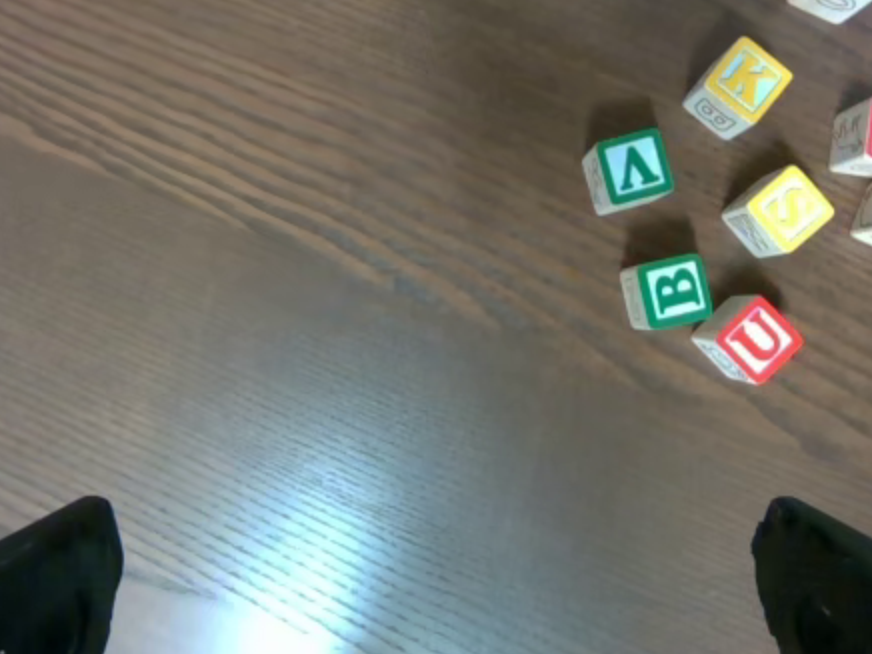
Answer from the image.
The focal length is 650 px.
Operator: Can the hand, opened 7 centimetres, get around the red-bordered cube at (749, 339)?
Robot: yes
